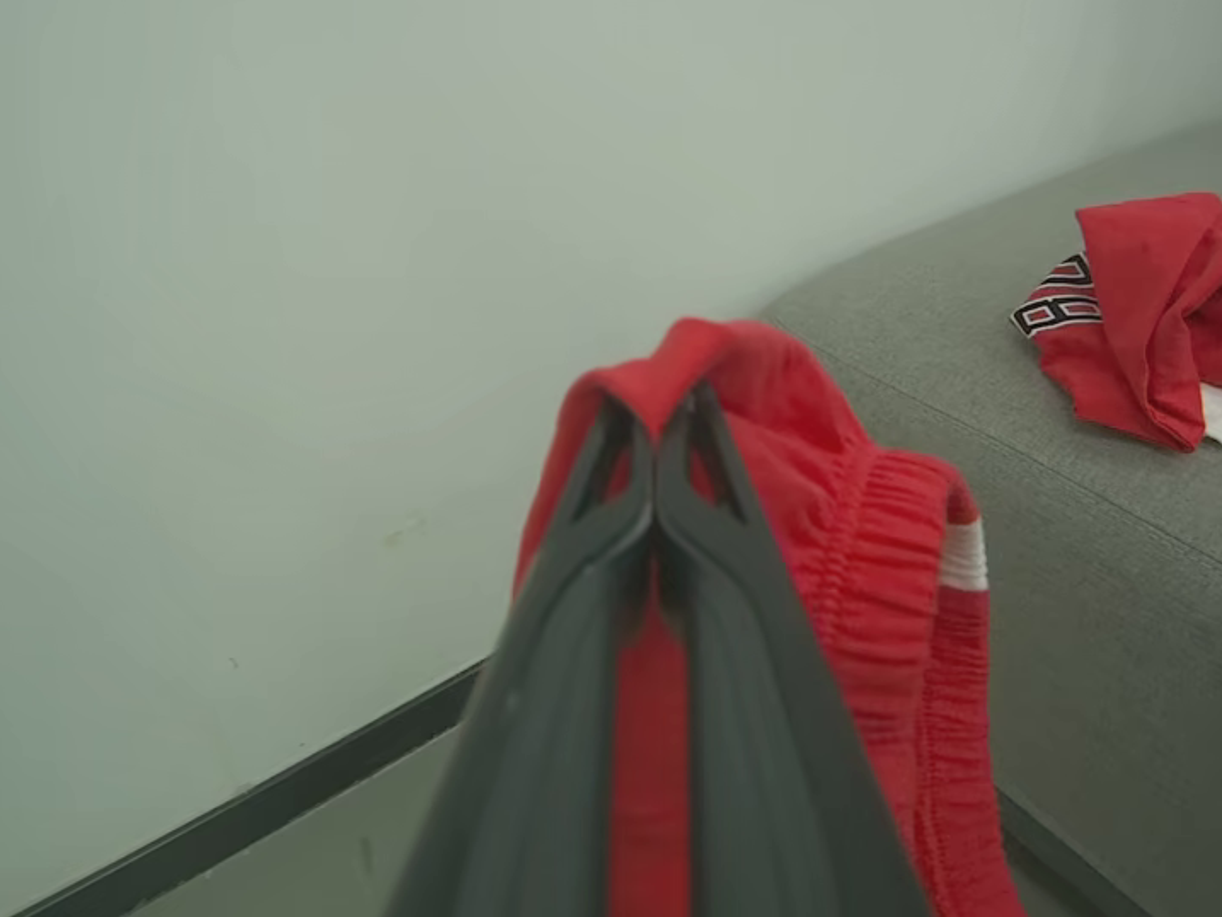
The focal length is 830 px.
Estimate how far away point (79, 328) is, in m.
0.413
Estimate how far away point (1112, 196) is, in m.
0.757
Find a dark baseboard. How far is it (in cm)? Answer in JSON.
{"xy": [266, 805], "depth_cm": 60.0}
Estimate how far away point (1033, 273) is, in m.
0.601
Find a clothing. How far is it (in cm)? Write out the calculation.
Position in the image: (1183, 307)
Endpoints: (1171, 196), (1204, 436)
Size in the image = sqrt((1204 - 1171)^2 + (436 - 196)^2) = 242 px
Real size ≈ 13.6 cm
Depth = focal length * real size / size in the image = 830 * 13.6 / 242 = 46.6 cm
